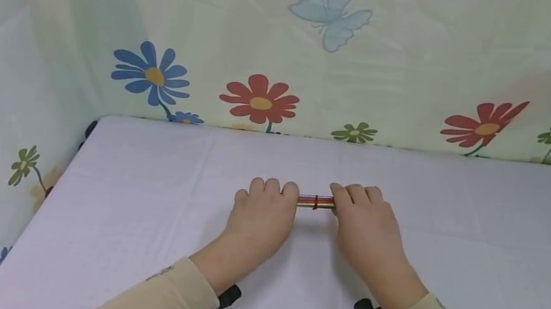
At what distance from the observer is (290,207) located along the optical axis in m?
0.576

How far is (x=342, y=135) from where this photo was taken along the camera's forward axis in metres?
0.833

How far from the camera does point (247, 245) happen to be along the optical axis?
0.523m

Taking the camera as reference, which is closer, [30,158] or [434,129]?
[30,158]

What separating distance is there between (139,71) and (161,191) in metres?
0.253

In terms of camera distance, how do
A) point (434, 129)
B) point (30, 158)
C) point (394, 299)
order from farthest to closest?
point (434, 129), point (30, 158), point (394, 299)

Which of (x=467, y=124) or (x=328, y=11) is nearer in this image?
(x=328, y=11)

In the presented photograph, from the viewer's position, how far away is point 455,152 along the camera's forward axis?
0.824 m

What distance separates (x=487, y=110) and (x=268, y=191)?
1.364 ft

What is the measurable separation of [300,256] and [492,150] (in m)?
0.497

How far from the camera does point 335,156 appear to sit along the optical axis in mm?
823

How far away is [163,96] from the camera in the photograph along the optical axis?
77.7 centimetres

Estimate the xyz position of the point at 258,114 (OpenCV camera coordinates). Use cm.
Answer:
(-3.4, -9.1, 79.0)

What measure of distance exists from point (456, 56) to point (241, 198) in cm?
40.6

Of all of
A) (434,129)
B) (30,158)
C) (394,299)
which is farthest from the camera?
(434,129)

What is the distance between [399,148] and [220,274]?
51.0 cm

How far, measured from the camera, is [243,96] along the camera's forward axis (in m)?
0.743

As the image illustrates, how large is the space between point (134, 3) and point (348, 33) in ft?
1.102

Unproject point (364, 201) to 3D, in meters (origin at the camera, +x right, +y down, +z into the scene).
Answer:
(0.130, 0.075, 0.582)

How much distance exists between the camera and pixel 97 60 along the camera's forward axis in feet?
2.324

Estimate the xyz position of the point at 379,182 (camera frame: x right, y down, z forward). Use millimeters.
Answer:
(202, 60, 769)

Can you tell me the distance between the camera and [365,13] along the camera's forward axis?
0.555 metres

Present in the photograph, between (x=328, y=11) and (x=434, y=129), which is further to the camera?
(x=434, y=129)
